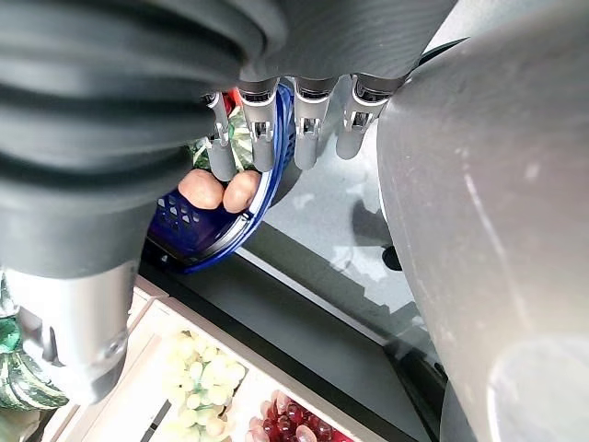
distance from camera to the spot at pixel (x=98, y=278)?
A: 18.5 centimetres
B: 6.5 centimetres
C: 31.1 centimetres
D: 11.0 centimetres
B: 6.5 centimetres

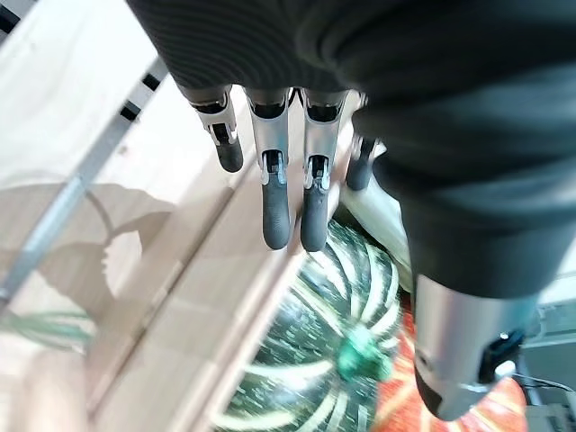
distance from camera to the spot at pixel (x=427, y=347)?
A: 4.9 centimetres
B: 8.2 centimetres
B: 8.2 centimetres

